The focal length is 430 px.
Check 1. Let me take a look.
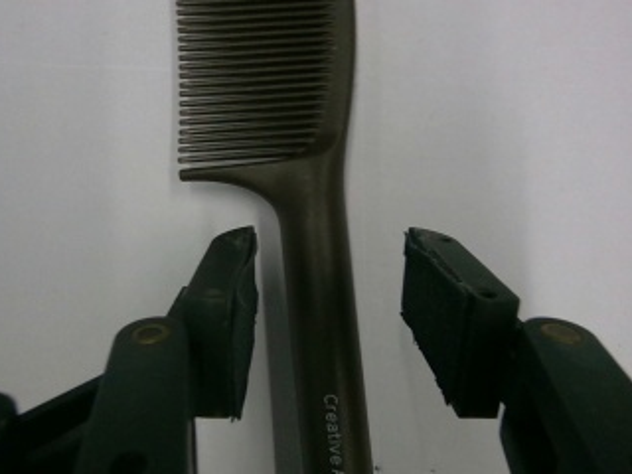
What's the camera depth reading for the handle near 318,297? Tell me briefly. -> 11.4 cm from the camera.
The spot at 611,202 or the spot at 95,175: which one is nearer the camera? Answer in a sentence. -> The spot at 95,175 is closer to the camera.
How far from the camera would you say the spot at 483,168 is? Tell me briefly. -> About 14.0 cm.
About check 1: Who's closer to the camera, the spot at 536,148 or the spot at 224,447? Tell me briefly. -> Looks like the spot at 224,447.
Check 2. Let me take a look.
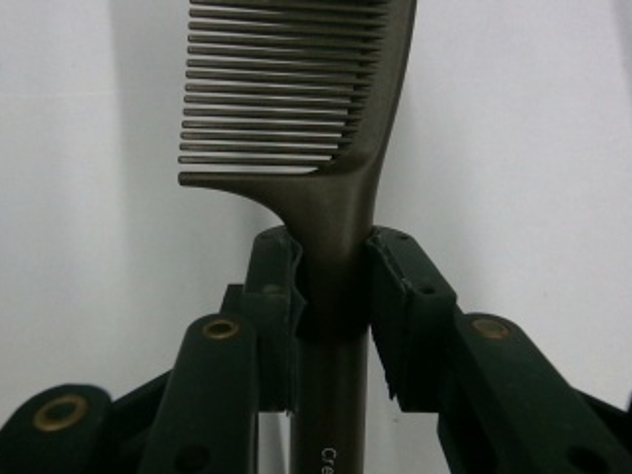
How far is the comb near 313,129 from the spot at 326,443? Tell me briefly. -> 7.0 cm or so.
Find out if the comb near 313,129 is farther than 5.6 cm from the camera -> Yep
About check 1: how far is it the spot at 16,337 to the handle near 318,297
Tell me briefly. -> Roughly 8.5 cm.
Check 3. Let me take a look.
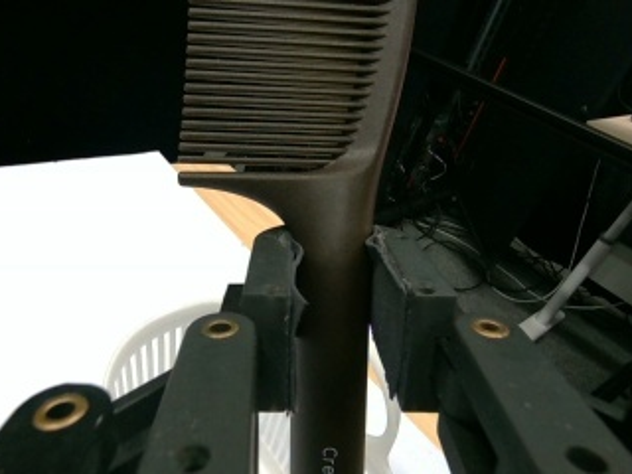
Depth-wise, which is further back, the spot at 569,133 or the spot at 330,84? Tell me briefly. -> Probably the spot at 569,133.
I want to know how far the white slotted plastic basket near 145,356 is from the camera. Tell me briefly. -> 20.8 cm, roughly.
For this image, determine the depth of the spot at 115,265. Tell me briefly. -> Roughly 36.0 cm from the viewpoint.
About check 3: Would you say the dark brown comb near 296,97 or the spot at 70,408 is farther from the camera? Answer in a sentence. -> The more distant is the dark brown comb near 296,97.
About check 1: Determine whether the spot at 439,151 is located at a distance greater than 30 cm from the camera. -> Nope
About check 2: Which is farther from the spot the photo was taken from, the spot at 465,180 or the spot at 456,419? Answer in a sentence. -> The spot at 465,180 sits farther back.
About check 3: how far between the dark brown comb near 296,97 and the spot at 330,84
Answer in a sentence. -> The distance is about 0.8 cm.
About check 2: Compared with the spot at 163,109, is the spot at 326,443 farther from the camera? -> Nope
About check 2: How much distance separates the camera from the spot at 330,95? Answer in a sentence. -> That's 9.5 cm.
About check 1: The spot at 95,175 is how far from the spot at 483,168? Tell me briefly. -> Around 11.8 cm, point to point.
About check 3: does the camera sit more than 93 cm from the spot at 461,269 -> Yep
